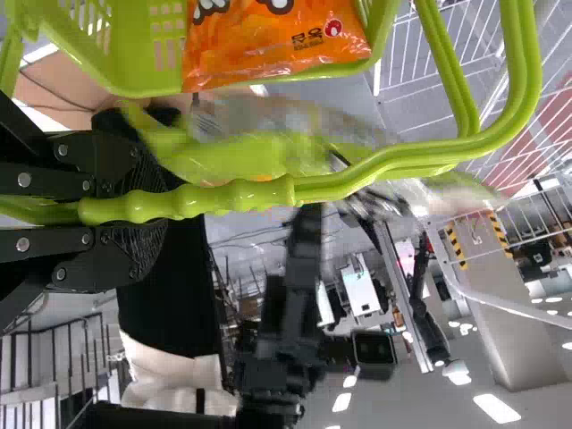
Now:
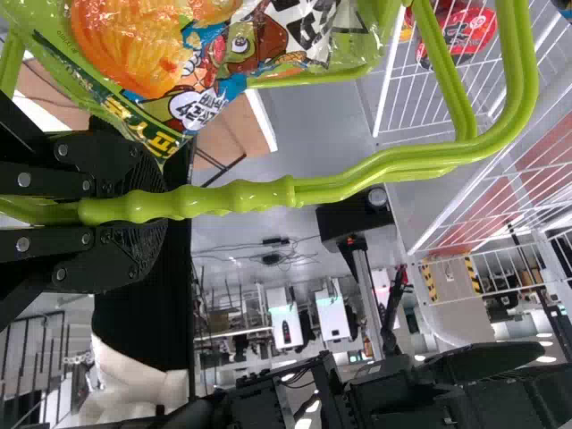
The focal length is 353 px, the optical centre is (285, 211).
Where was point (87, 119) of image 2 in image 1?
[88, 119]
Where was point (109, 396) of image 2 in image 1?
[146, 386]
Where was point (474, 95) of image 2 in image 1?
[478, 33]
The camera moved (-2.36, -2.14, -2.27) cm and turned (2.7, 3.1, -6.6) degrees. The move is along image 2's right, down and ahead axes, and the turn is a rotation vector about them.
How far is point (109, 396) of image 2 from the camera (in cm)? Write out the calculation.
In image 1: (146, 386)
Lens distortion: small
Without the rotation = (146, 386) rotated by (-2.7, -3.1, 6.6) degrees = (98, 393)
Parallax in x = 98 - 109 = -11 px
Pixels from centre = 98 - 285 = -187 px
Depth = (focal length * move right - pixels from centre * move ahead) / parallax = (353 * (-2.36) - (-187) * (-2.27)) / (-11) = (-833.08 - 424.49) / (-11) = -1257.57 / (-11) = 114.3 cm
